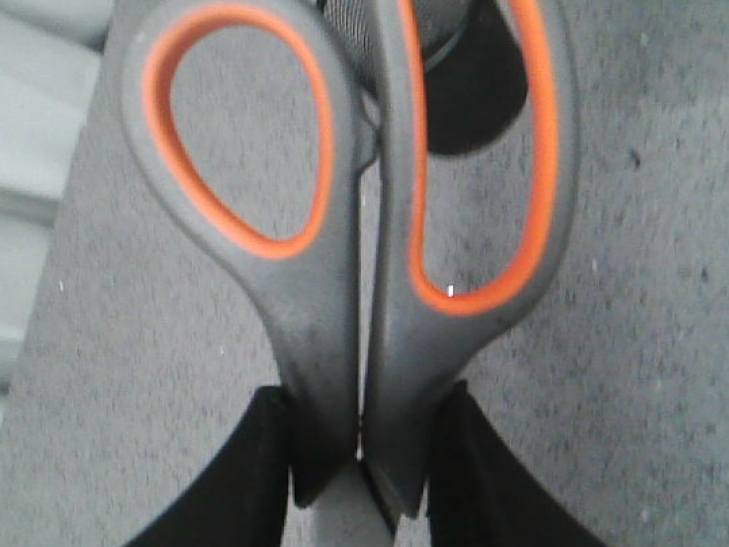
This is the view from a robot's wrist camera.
[INFO] point [671, 488] or point [515, 536] in front: point [515, 536]
[INFO] straight-line distance point [18, 398] to point [319, 192]: 49 cm
[INFO] point [214, 153] range from camera: 48 cm
[INFO] measured depth of point [116, 535]: 44 cm
[INFO] point [319, 192] depth from viewpoint: 11 cm
[INFO] point [18, 398] depth value: 51 cm
[INFO] camera depth of point [336, 14]: 33 cm
